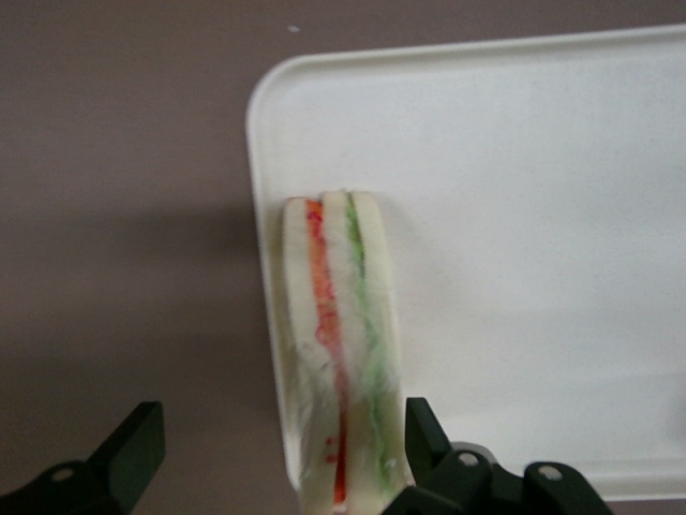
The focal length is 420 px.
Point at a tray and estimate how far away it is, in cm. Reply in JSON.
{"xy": [520, 161], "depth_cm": 22.2}
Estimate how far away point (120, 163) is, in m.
0.233
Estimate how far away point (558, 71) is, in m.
0.213
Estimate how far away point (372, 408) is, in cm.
15.8
